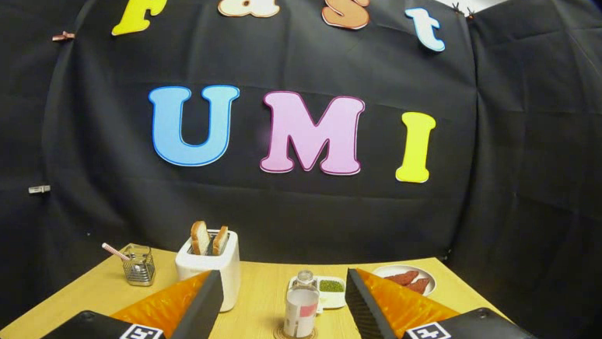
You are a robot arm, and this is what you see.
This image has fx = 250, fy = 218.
Query: Which one is closer to the lens, the point at (x=334, y=320) or the point at (x=278, y=225), in this image?
A. the point at (x=278, y=225) B. the point at (x=334, y=320)
Result: B
Query: Tell me how far into the scene the point at (x=134, y=27) sits, measured from the camera.
A. 690 mm B. 328 mm
Result: A
Query: How far is the point at (x=418, y=29) from where the picture was taken?
A. 2511 mm B. 1498 mm C. 894 mm
Result: C
Query: Under 470 mm from the camera, the point at (x=379, y=215)?
A. No B. Yes
Result: A
